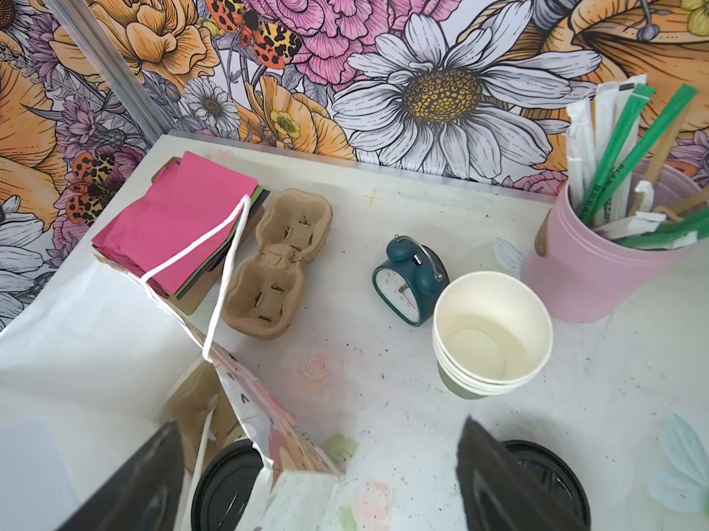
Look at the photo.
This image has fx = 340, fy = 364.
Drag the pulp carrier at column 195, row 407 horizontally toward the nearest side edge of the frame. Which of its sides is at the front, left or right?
left
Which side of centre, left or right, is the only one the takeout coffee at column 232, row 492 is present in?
left
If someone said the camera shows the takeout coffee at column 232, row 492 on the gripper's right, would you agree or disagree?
disagree
